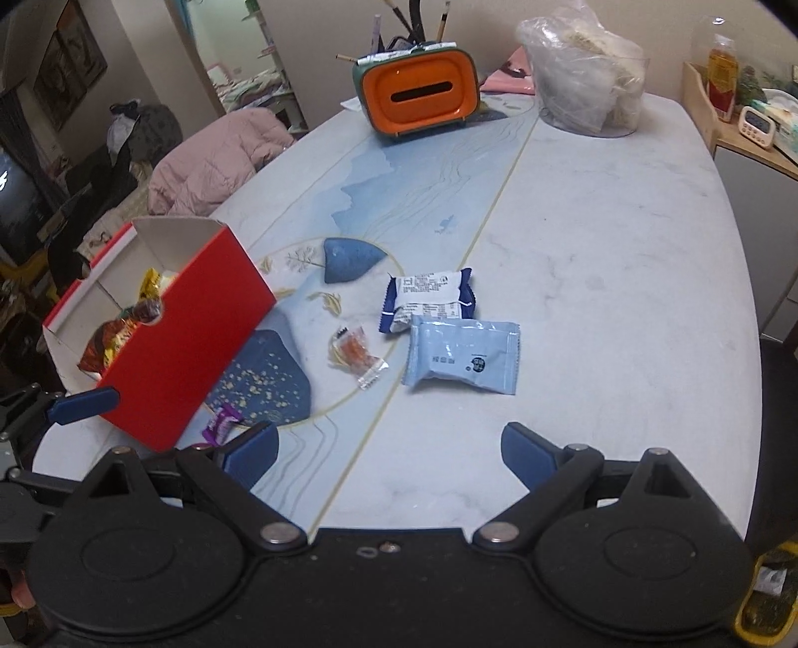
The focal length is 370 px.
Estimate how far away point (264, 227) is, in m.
0.50
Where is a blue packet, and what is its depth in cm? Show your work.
Position in the image: (480, 354)
Edge pixels: (409, 350), (519, 359)
Size in the image = √((519 - 409)² + (359 - 350)²) = 110 px
Physical size ≈ 8.5 cm
Distance from the camera = focal length × physical size / size in the image = 370 × 8.5 / 110 = 28.6 cm
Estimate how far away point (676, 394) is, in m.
0.22
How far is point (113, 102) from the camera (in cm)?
151.6
